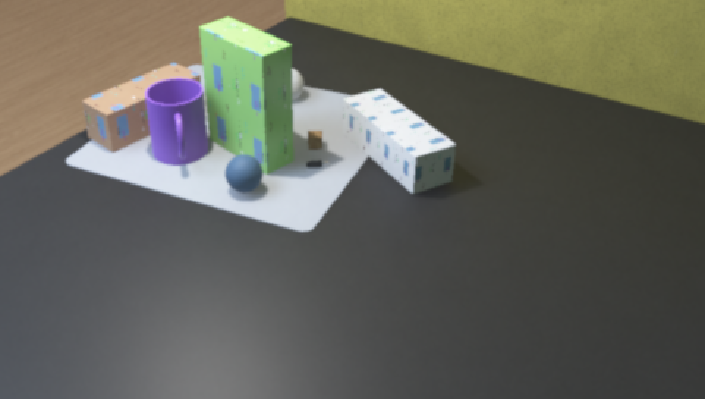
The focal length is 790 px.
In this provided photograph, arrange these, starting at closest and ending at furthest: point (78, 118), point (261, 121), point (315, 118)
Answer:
point (261, 121) < point (315, 118) < point (78, 118)

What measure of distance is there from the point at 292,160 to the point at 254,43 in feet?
0.672

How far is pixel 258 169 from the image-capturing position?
115.5 centimetres

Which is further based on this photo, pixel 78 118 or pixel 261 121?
pixel 78 118

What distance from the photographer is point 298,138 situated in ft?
4.299

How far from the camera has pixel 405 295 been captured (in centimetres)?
100.9

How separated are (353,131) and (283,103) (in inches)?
6.23

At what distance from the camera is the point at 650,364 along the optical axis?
0.932 metres

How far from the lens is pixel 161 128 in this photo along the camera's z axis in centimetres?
119.8

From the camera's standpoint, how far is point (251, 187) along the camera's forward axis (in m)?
1.155

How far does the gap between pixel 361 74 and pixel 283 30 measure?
0.265m

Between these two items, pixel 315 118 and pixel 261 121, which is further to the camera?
pixel 315 118

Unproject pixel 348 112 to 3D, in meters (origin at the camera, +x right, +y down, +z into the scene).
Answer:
(-0.007, -0.142, 1.289)

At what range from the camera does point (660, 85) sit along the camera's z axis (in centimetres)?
138.7

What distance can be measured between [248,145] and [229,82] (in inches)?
4.06

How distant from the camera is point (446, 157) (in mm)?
1183

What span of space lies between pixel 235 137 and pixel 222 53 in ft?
0.457

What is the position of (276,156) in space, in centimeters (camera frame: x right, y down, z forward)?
(-11.7, -6.7, 121.5)

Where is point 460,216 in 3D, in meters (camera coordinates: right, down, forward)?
(0.152, 0.023, 1.149)

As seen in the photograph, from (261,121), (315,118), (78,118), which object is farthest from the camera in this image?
(78,118)

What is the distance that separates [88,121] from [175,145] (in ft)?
0.581

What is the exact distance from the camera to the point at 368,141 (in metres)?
1.258
